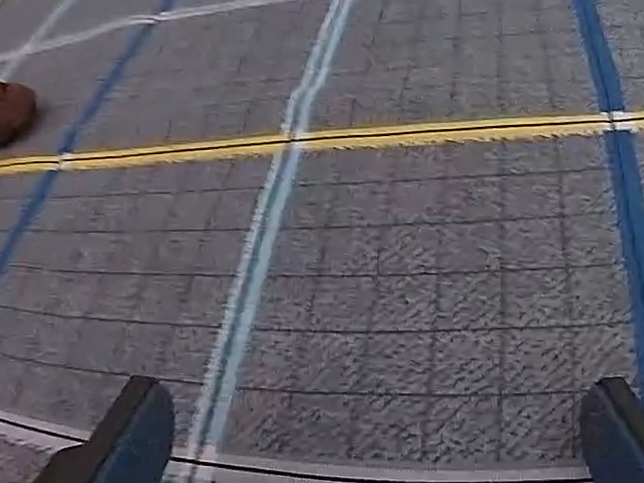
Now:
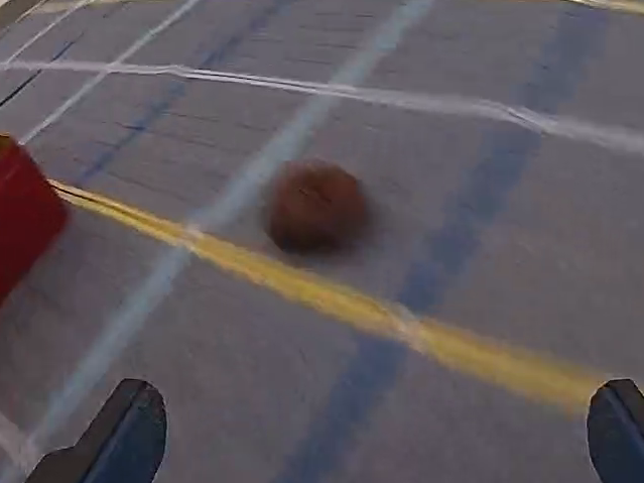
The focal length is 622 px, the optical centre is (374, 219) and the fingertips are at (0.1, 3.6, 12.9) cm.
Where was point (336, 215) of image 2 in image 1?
[11, 109]
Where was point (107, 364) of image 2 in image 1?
out of view
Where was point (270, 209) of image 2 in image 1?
out of view
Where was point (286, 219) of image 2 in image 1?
out of view
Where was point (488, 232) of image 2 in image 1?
[122, 91]
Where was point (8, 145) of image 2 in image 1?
out of view
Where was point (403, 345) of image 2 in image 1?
[59, 173]
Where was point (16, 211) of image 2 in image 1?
out of view
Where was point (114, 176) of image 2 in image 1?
out of view
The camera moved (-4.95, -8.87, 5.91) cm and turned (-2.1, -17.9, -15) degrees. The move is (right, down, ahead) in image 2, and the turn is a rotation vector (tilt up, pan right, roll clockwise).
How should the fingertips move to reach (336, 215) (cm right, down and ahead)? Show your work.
Match in image 1: (11, 109)
Lens distortion: too large to triangulate
Depth by eye ≈ 22.0 cm
Right of the camera = (x − centre x) × depth ÷ focal length = (336 − 374) × 22.0 ÷ 622 = -1.3 cm
Down from the camera = (y − centre y) × depth ÷ focal length = (215 − 219) × 22.0 ÷ 622 = -0.1 cm
From the fingertips = (right, down, depth) − fingertips = (-1.3, -0.1, 22.0) − (0.1, 3.6, 12.9) = (-1.4, -3.7, 9.1) cm
Between the fingers? no
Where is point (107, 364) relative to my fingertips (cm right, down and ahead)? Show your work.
Match in image 1: out of view, so can't triangulate
Depth by eye ≈ 21.6 cm
Right of the camera ≈ -10.1 cm
Down from the camera ≈ 5.5 cm
From the fingertips = (right, down, depth) − fingertips = (-10.1, 5.5, 21.6) − (0.1, 3.6, 12.9) = (-10.2, 1.9, 8.7) cm
Between the fingers? no
